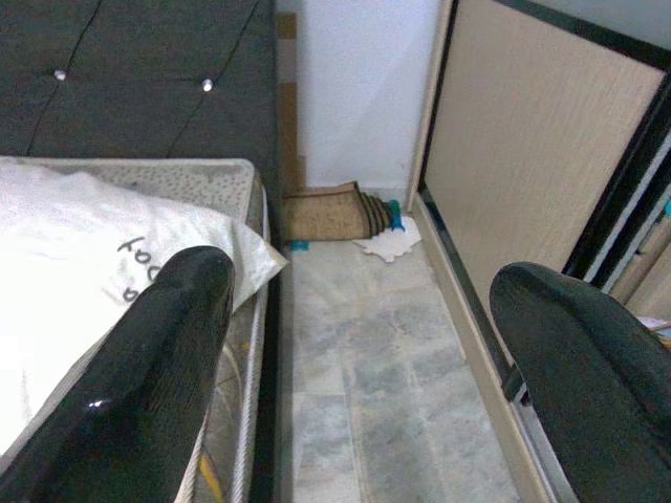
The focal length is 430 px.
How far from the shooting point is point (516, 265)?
101 millimetres

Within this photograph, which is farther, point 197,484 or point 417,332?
point 417,332

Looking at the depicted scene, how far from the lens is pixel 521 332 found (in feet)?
0.303

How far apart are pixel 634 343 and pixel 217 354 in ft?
0.254

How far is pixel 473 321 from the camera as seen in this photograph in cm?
106.7

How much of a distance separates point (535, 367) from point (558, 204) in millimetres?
753

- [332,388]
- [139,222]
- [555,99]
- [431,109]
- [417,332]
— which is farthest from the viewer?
[431,109]

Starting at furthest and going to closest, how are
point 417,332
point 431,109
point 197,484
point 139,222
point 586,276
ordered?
point 431,109 → point 417,332 → point 586,276 → point 139,222 → point 197,484

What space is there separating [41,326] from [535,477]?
847 millimetres

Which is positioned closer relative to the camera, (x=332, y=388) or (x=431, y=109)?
(x=332, y=388)

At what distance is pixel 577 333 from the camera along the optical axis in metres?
0.072

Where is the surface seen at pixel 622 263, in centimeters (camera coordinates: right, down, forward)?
(43.4, 2.2, 64.7)

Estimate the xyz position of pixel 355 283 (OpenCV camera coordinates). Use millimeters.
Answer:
(55, 101, 1278)

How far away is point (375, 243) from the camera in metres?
1.417

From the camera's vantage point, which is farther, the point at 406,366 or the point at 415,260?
the point at 415,260

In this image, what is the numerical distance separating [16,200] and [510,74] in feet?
2.962

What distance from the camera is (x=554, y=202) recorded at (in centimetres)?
75.8

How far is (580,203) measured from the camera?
691 millimetres

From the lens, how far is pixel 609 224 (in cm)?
62.6

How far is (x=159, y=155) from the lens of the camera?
95.6 cm

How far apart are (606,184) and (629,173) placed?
0.043m

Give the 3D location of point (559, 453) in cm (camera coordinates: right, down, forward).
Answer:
(4.2, 3.8, 8.0)
